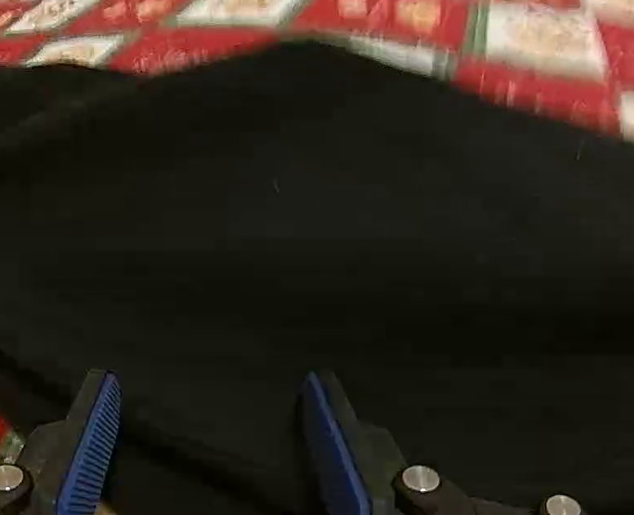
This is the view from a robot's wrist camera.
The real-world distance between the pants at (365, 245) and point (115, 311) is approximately 3.0 in.
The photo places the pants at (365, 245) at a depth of 5.5 in.
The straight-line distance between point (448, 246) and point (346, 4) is 8.2 in.
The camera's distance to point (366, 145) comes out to 6.6 in.
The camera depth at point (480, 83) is 8.6 in.
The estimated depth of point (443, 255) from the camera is 5.3 in.
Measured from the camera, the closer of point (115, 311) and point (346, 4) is point (115, 311).
